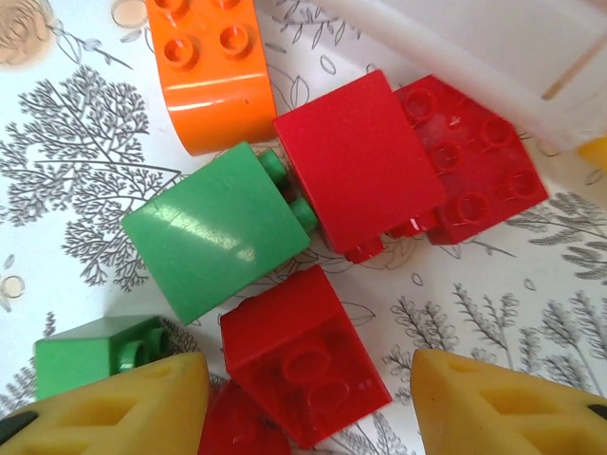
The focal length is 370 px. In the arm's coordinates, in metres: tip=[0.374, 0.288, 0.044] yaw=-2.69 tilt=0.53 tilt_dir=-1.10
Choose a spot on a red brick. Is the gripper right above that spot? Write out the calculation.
Red brick: pixel (303, 365)
Where the gripper would land: (311, 368)
Error right in the image: about -0.001 m
Error up in the image: about 0.002 m
Image right, in the arm's axes = (cos(yaw), sin(yaw)) = (cos(-2.69), sin(-2.69)) = (-0.900, -0.436)
Image up, in the arm's axes = (-sin(yaw), cos(yaw)) = (0.436, -0.900)
Move = error right * image right + error up * image up = -0.001 * (-0.900, -0.436) + 0.002 * (0.436, -0.900) = (0.002, -0.001) m
New position = tip + move = (0.374, 0.288) + (0.002, -0.001) = (0.376, 0.287) m
Distance to move = sqrt(0.002^2 + (-0.001)^2) = 0.002 m
Lined up (within 0.02 m)? 0.002 < 0.02, so yes
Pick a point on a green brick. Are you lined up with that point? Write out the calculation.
Green brick: pixel (213, 232)
Where the gripper would land: (311, 368)
Error right in the image: about -0.023 m
Error up in the image: about 0.035 m
Image right, in the arm's axes = (cos(yaw), sin(yaw)) = (cos(-2.69), sin(-2.69)) = (-0.900, -0.436)
Image up, in the arm's axes = (-sin(yaw), cos(yaw)) = (0.436, -0.900)
Move = error right * image right + error up * image up = -0.023 * (-0.900, -0.436) + 0.035 * (0.436, -0.900) = (0.036, -0.021) m
New position = tip + move = (0.374, 0.288) + (0.036, -0.021) = (0.410, 0.267) m
Distance to move = sqrt(0.036^2 + (-0.021)^2) = 0.042 m
Lined up (within 0.02 m)? 0.042 >= 0.02, so no
